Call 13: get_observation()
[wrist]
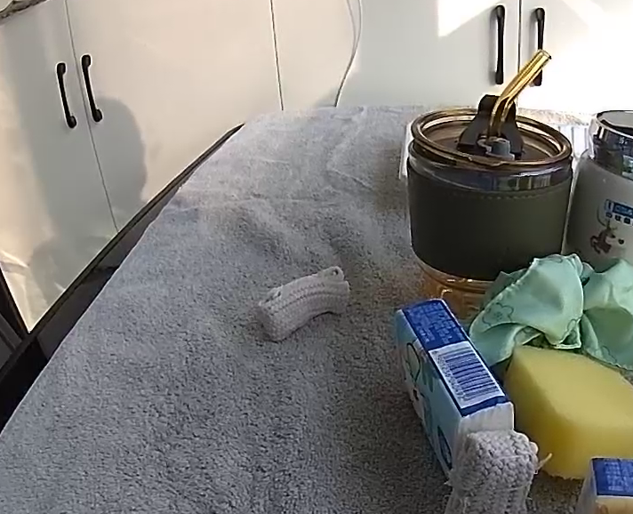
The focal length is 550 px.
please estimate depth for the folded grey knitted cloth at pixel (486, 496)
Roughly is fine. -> About 17 centimeters.
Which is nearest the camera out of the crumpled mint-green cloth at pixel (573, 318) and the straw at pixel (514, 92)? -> That would be the crumpled mint-green cloth.
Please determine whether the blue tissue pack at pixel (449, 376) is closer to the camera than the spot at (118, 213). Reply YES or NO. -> YES
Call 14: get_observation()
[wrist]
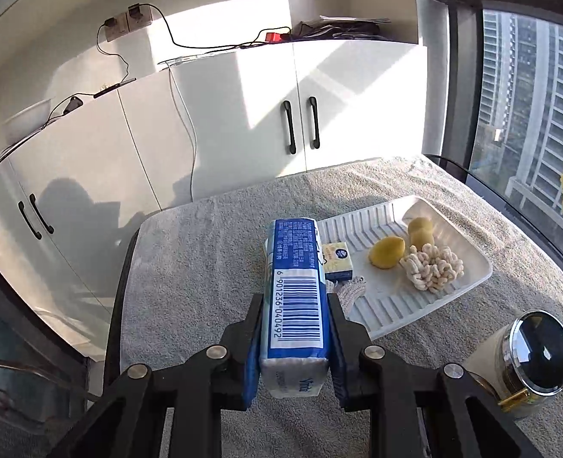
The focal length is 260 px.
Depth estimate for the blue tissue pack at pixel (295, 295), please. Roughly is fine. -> Its depth is about 9 centimeters.
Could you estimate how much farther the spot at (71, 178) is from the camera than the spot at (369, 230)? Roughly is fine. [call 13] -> 62 centimeters.
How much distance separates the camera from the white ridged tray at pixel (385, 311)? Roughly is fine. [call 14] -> It's roughly 29 centimeters from the lens.
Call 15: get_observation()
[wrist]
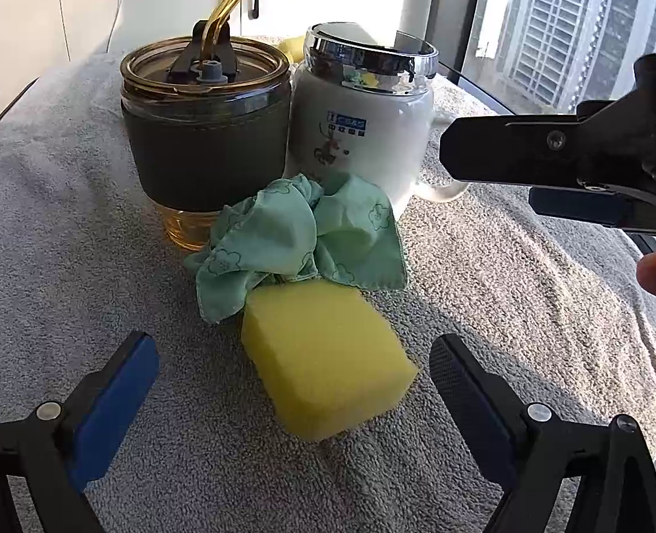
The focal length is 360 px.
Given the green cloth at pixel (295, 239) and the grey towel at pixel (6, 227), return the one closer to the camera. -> That would be the green cloth.
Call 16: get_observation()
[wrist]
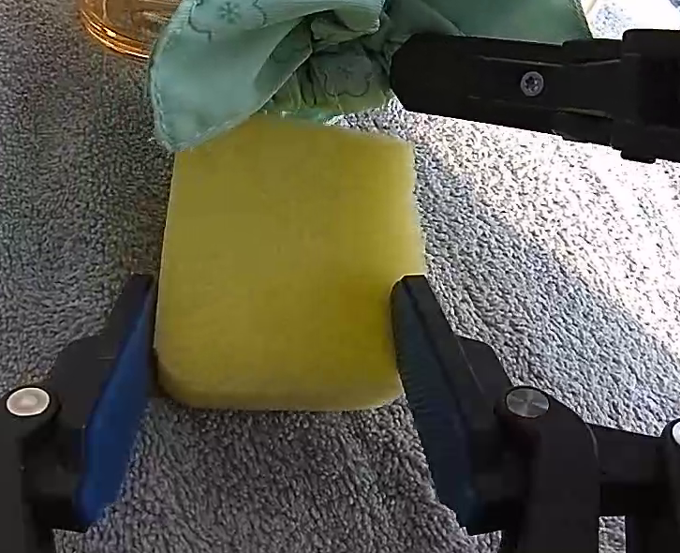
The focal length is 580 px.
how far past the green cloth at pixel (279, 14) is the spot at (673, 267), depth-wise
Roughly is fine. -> 10 centimeters more distance.
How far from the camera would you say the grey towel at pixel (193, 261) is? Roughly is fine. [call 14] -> 40 centimeters or so.
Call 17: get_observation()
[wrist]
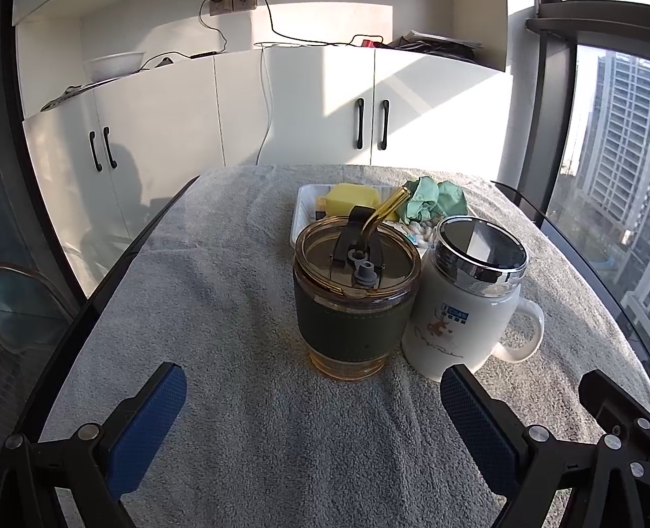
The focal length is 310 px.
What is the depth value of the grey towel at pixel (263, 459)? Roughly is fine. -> Approximately 19 centimeters.
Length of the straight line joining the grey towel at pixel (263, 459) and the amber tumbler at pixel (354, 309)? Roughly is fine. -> Best guess: 13 centimeters.
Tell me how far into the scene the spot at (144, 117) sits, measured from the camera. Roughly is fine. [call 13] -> Somewhere near 96 centimeters.
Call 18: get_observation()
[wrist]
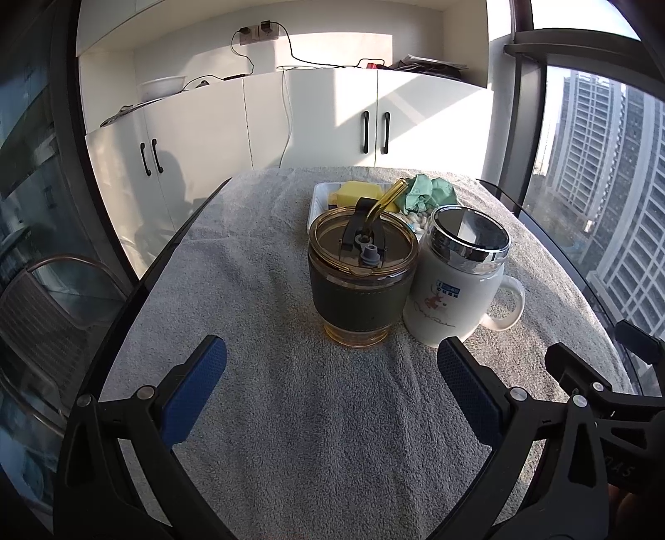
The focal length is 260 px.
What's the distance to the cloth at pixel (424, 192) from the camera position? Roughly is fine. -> 35 centimeters.
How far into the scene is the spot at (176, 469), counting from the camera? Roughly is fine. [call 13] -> Around 24 centimeters.
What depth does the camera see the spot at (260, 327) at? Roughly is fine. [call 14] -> About 9 centimeters.
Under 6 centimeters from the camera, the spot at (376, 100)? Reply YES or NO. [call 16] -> NO
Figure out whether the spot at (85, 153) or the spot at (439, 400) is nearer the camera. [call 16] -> The spot at (439, 400) is nearer.
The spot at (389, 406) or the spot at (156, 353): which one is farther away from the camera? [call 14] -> That would be the spot at (156, 353).
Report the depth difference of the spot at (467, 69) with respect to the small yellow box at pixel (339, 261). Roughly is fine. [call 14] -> The spot at (467, 69) sits 17 centimeters further back.
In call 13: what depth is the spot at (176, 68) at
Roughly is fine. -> It's 90 centimeters away.
